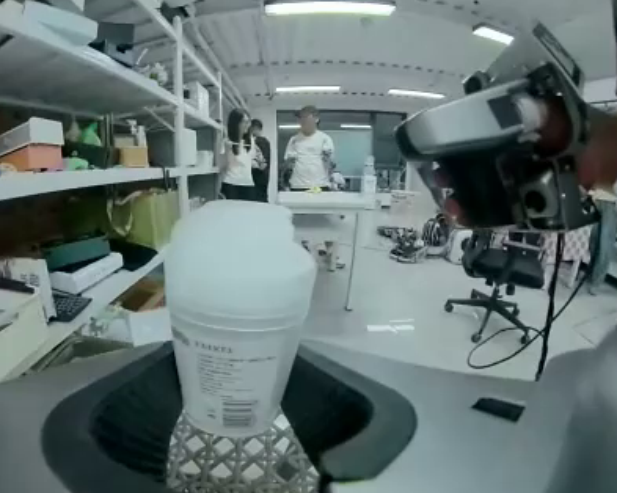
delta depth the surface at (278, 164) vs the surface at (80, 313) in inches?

196.5in

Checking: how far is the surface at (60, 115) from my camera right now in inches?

26.4in

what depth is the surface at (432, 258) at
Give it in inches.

114.2in

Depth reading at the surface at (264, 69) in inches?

133.3in

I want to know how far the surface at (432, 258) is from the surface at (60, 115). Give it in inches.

142.7in

